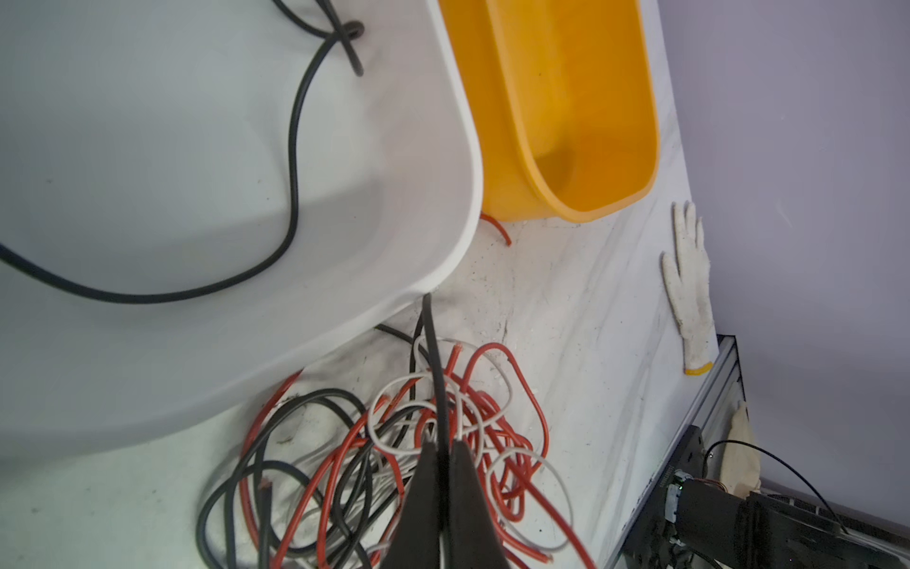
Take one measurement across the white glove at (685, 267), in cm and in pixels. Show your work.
Actual size ≈ 21.0 cm
Edge pixels: (678, 204), (699, 374)
Apparent size = √((699 - 678)² + (374 - 204)²) = 171 px
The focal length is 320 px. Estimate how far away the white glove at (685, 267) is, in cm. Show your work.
Depth = focal length · actual size / apparent size = 320 · 21.0 / 171 = 39.3 cm
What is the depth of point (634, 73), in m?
0.24
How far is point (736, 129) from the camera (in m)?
0.45
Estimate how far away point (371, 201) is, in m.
0.17
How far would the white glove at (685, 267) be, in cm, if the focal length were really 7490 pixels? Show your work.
Depth = focal length · actual size / apparent size = 7490 · 21.0 / 171 = 919.8 cm
